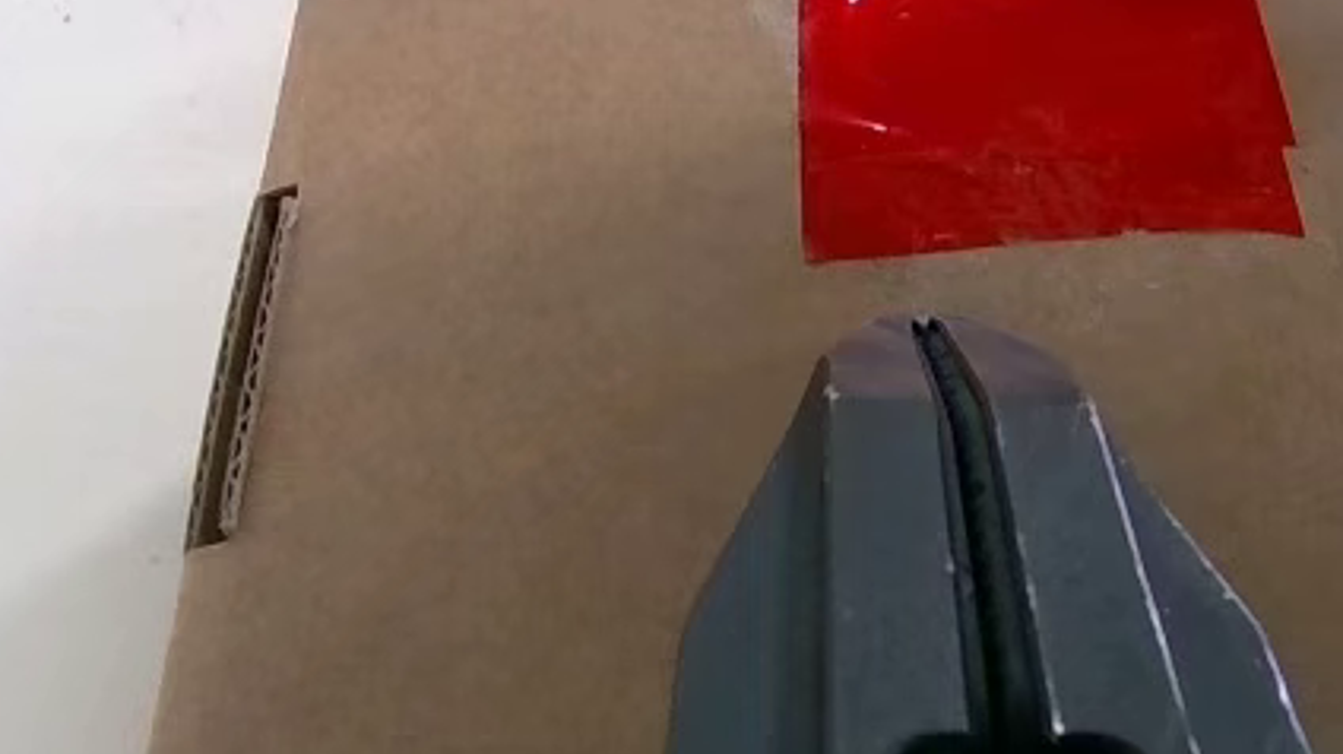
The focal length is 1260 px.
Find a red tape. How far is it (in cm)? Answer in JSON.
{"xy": [1021, 74], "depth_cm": 12.9}
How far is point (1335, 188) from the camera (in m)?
0.121
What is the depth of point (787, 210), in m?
0.121
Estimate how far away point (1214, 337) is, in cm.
11.3
